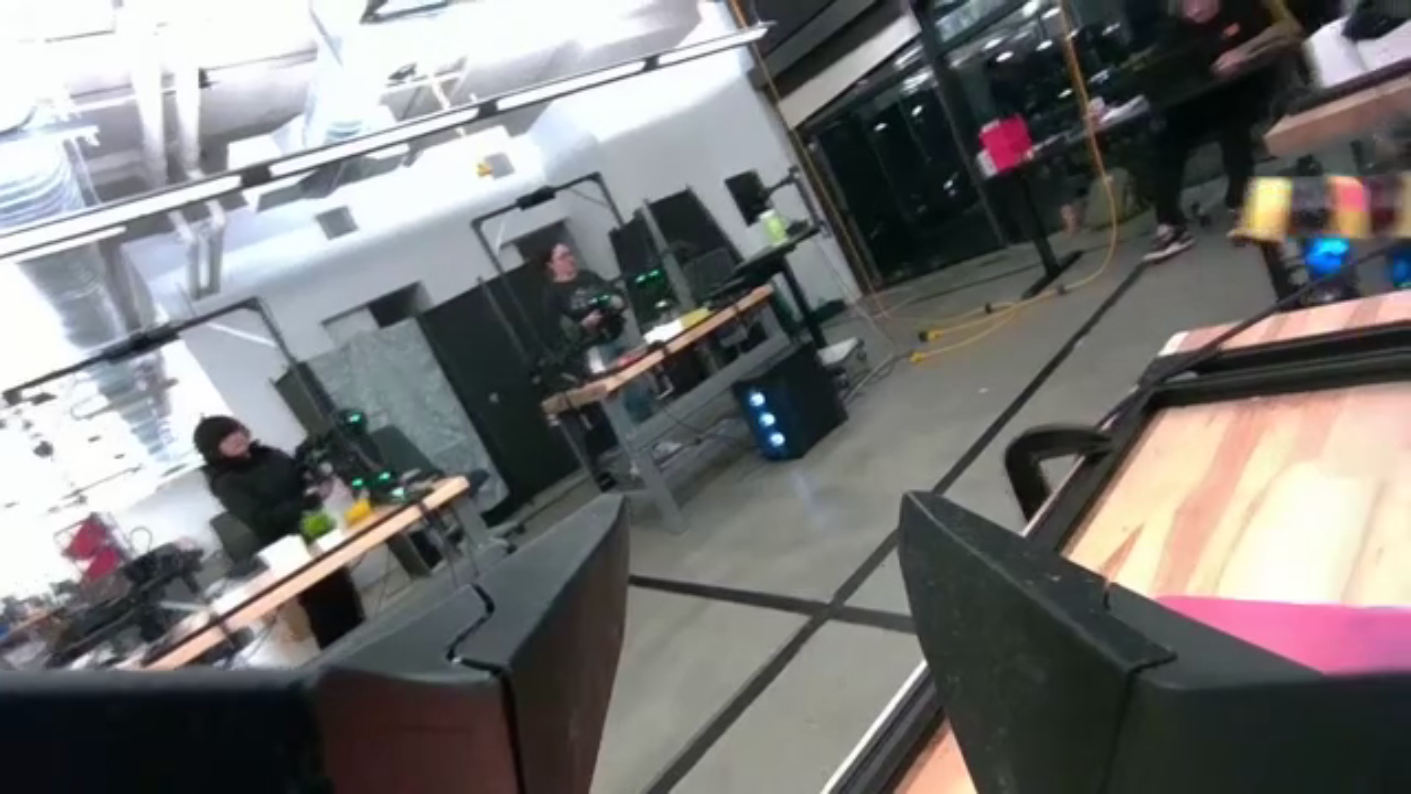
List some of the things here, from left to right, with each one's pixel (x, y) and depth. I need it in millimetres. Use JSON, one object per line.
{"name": "wooden workbench", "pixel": [259, 598], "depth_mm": 2170}
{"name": "wooden workbench", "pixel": [602, 387], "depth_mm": 3599}
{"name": "black computer tower", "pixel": [788, 409], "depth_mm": 3877}
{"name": "orange extension cord", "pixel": [988, 323], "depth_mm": 4355}
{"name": "pink cloth", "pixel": [1006, 142], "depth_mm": 3796}
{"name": "wooden workbench", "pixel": [1301, 497], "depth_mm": 480}
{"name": "pink cloth", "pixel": [1323, 638], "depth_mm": 304}
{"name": "wooden workbench", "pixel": [1370, 109], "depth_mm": 1358}

